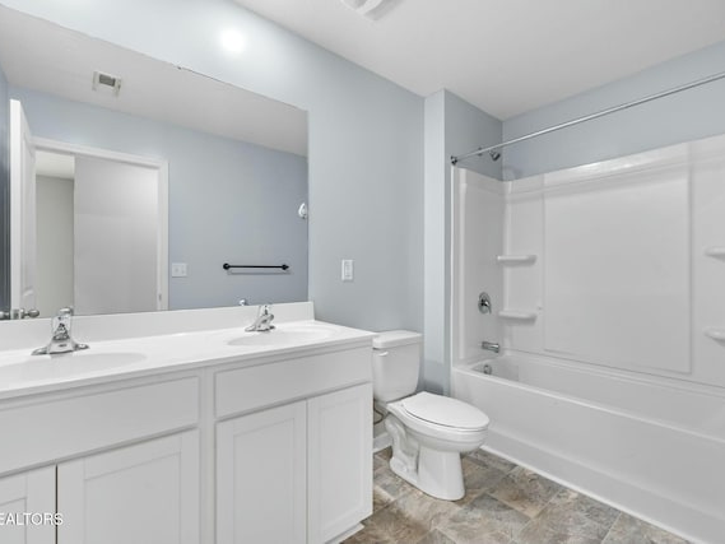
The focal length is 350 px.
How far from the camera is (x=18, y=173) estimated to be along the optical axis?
3.69 ft

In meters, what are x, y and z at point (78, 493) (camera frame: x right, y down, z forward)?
(-0.69, 0.54, 0.83)

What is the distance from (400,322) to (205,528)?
60.4 inches

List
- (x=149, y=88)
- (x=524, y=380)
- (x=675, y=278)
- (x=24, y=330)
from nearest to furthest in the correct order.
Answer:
(x=24, y=330) < (x=149, y=88) < (x=675, y=278) < (x=524, y=380)

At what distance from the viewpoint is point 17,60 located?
1144mm

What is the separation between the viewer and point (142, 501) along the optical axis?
0.92 metres

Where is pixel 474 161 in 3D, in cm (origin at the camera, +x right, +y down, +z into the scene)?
(84, -83, 264)

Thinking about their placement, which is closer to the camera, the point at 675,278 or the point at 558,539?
the point at 558,539

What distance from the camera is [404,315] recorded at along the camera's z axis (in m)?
2.34

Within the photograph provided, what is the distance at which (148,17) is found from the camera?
1352mm

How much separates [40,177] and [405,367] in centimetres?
184

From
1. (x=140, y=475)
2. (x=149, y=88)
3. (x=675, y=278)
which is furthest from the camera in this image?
(x=675, y=278)

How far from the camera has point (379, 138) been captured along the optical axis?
216 centimetres

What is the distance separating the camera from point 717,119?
6.54 ft

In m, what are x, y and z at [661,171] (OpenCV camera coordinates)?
(1.78, -0.60, 2.11)

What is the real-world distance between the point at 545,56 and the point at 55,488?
2810mm

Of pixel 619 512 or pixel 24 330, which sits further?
pixel 619 512

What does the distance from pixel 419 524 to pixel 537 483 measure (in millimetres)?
727

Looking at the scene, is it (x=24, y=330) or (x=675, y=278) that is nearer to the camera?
(x=24, y=330)

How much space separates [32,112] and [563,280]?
2.95 m

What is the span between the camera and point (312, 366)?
127 centimetres

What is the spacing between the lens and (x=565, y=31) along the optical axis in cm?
183

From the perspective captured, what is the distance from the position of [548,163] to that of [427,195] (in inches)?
40.9
